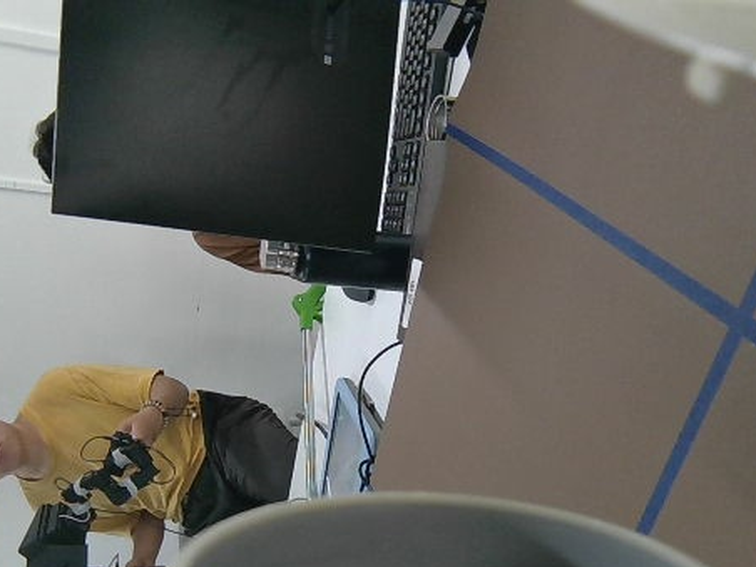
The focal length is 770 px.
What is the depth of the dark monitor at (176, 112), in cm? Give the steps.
True span ≈ 31.8 cm
Opposite edges: (57, 106), (387, 125)
Span in the image = √((387 − 57)² + (125 − 106)²) = 331 px
Distance from the camera = focal length × true span ÷ span in the image = 770 × 31.8 ÷ 331 = 74.0 cm
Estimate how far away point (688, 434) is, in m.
0.404
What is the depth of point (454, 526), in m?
0.153
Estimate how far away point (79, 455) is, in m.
2.060
